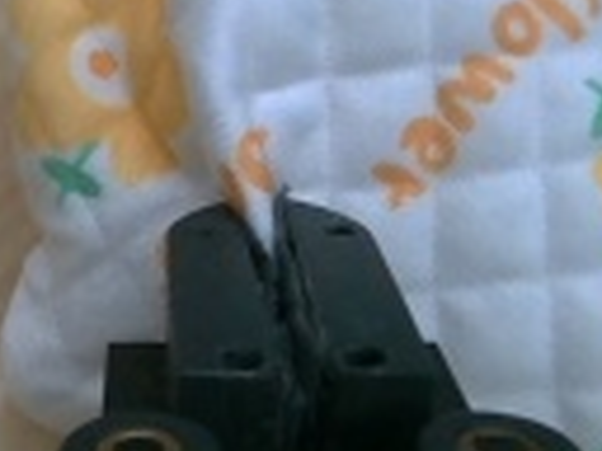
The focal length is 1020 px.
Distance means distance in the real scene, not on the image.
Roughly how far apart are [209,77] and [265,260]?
0.063 ft

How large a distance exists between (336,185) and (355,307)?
0.03m

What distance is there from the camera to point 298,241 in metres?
0.09

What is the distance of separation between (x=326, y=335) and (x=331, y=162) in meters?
0.03

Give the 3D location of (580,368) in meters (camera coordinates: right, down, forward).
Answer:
(0.026, 0.014, 0.103)

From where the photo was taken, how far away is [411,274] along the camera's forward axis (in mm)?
104

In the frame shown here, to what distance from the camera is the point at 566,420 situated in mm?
102

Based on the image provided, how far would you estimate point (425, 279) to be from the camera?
0.10 metres

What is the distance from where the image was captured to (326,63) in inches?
4.05

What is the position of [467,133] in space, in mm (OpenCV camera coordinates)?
(16, -9, 103)

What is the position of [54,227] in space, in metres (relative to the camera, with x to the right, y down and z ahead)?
(-0.026, 0.000, 0.106)

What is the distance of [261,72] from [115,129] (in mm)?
16

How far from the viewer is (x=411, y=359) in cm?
7.2

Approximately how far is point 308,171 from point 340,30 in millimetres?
14

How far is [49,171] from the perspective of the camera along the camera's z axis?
0.10 meters

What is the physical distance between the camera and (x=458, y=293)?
10.4cm

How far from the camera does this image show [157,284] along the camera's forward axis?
104 mm
